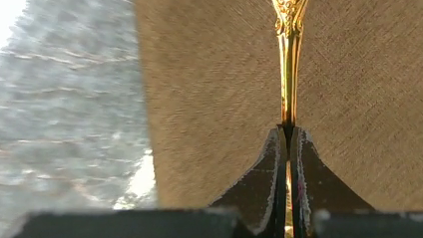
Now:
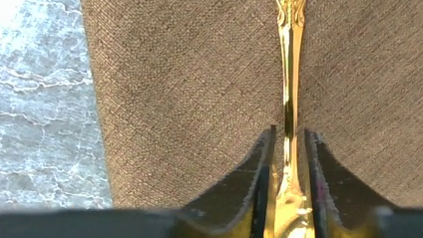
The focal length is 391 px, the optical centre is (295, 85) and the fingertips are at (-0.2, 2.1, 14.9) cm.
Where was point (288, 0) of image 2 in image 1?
[286, 7]
